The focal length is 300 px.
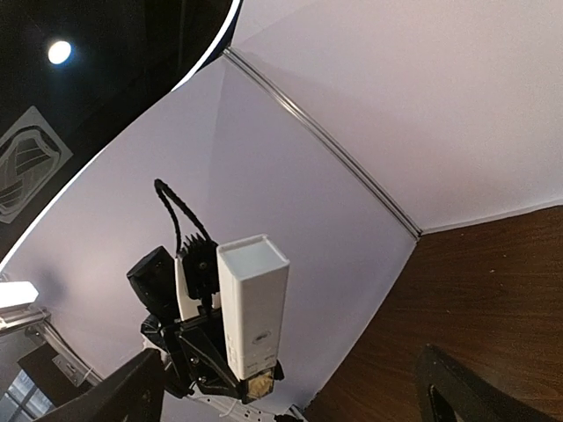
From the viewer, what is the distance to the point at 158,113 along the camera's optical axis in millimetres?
821

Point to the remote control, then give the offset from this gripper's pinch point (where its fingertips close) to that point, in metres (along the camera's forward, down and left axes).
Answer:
(253, 303), offset (0.047, -0.009, 0.017)

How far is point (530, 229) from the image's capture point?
1.772 ft

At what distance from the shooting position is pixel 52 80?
1.67 m

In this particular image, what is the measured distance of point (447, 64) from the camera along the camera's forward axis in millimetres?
522

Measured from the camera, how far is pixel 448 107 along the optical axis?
60.0 cm

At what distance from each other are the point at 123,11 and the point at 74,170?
5.501 ft

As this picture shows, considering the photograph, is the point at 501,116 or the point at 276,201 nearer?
the point at 501,116

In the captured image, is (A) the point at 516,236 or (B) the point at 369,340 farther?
(B) the point at 369,340

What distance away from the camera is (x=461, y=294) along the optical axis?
60.7 centimetres

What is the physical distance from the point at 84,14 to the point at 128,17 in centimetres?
45.2

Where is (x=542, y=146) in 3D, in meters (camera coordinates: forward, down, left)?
(0.475, -0.137, -0.562)

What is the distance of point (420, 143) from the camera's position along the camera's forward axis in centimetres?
74.0

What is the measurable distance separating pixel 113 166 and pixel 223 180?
0.33 m

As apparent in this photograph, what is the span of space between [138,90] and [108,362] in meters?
2.97

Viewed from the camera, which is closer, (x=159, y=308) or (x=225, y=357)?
(x=225, y=357)

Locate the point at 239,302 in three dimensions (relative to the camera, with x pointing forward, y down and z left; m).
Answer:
(0.135, 0.044, 0.022)

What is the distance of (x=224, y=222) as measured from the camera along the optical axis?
0.82m
